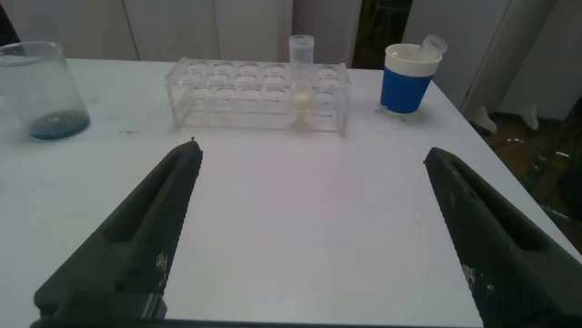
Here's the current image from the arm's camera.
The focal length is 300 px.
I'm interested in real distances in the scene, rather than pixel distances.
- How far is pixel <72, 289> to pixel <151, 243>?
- 0.021 m
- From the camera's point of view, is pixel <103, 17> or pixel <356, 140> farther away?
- pixel <103, 17>
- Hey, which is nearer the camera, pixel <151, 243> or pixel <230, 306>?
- pixel <151, 243>
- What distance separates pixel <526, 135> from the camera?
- 1.679 m
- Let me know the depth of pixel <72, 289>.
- 0.066 m
